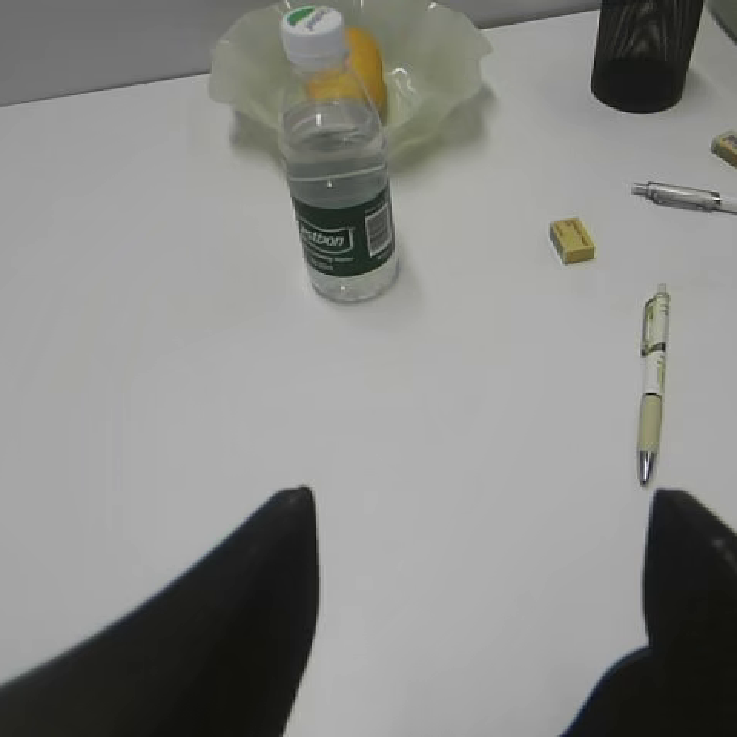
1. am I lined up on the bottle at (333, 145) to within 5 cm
no
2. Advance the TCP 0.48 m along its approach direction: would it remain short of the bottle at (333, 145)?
no
